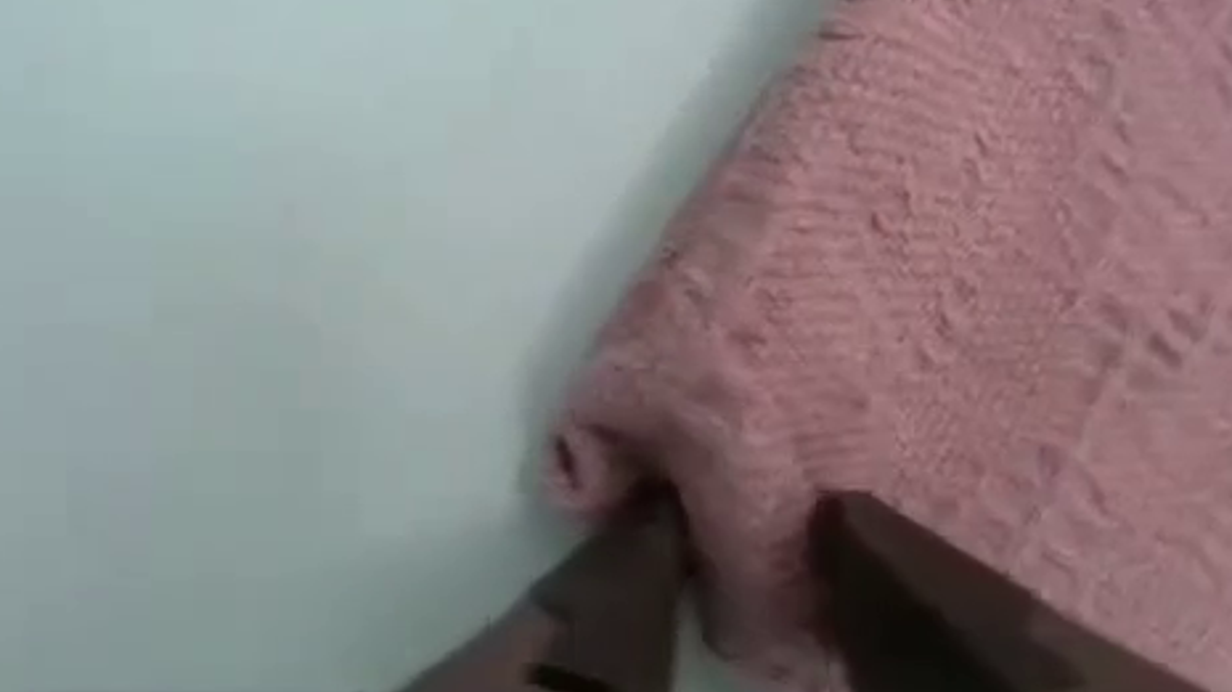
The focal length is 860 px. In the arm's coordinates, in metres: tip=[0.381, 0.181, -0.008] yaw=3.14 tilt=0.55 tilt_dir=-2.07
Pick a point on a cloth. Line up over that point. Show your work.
Cloth: at (1069, 292)
Where the gripper would land: (747, 526)
Error right in the picture ≈ 0.049 m
Error up in the picture ≈ 0.033 m
Picture right, in the arm's axes = (cos(yaw), sin(yaw)) = (cos(3.14), sin(3.14)) = (-1.000, 0.002)
Picture up, in the arm's axes = (-sin(yaw), cos(yaw)) = (-0.002, -1.000)
Move = error right × picture right + error up × picture up = 0.049 × (-1.000, 0.002) + 0.033 × (-0.002, -1.000) = (-0.049, -0.033) m
Goal = tip + move = (0.381, 0.181) + (-0.049, -0.033) = (0.332, 0.148) m
Length of the move = √((-0.049)² + (-0.033)²) = 0.059 m
Already lined up (within 0.02 m)? 0.059 ≥ 0.02, so no
